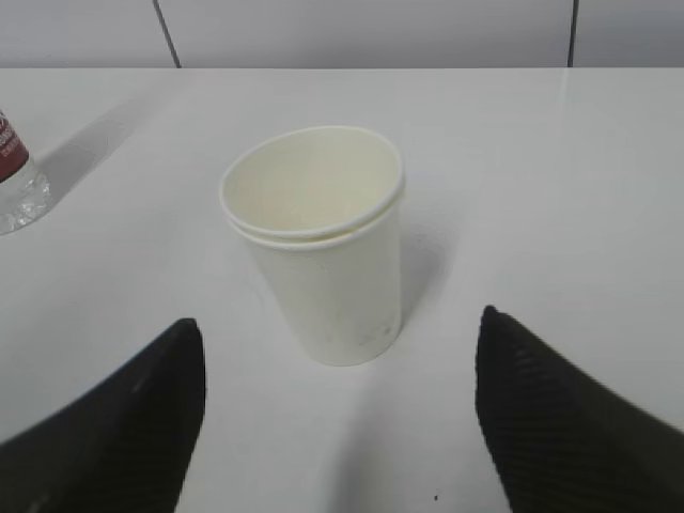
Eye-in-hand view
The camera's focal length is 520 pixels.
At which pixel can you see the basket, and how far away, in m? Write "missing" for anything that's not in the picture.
missing
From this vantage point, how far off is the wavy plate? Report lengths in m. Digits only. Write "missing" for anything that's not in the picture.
missing
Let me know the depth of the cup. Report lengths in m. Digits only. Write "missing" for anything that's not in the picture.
0.190
